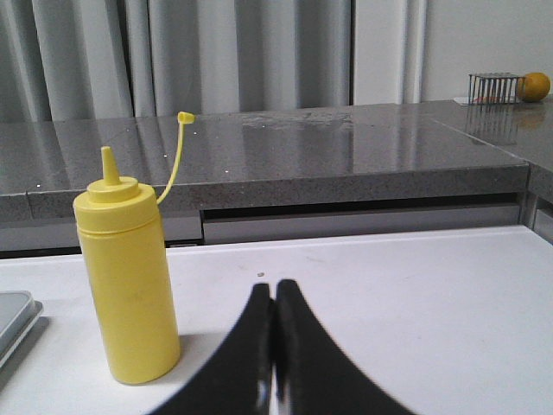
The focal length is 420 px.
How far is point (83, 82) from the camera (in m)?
1.17
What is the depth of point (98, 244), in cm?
31.7
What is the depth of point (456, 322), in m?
0.42
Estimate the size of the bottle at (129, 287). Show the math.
True span ≈ 20.0 cm
Opposite edges: (106, 147), (146, 381)
Span in pixels = √((146 - 106)² + (381 - 147)²) = 237 px
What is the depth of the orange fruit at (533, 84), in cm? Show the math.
True span ≈ 6.6 cm
Opposite edges: (533, 73), (533, 101)
Span in pixels = 101 - 73 = 28 px
Depth = focal length · true span / span in pixels = 420 · 6.6 / 28 = 99.0 cm
